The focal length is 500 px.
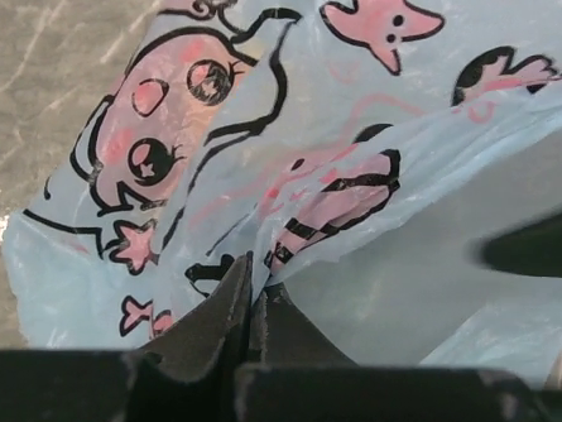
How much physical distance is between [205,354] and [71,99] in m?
0.282

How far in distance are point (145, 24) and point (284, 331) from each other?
29.5 cm

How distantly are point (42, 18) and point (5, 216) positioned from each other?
0.430 ft

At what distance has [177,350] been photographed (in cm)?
8.0

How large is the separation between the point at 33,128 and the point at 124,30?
0.286 ft

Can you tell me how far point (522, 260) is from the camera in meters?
0.158

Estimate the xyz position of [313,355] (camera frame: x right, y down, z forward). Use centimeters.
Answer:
(0.5, 2.3, 7.9)

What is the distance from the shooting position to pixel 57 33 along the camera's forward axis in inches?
12.52

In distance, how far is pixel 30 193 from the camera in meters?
0.301

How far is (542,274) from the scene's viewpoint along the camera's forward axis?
6.34 inches

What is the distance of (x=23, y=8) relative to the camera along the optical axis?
316 millimetres

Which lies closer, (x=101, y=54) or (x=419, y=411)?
(x=419, y=411)

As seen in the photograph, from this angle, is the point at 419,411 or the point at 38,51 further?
the point at 38,51

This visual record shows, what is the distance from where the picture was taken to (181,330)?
0.090m

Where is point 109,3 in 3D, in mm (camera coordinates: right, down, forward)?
(-115, -139, 327)

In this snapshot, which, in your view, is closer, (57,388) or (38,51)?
(57,388)

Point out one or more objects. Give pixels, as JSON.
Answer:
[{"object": "plastic bag", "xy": [380, 157]}]

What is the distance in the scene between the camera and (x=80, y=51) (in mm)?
319
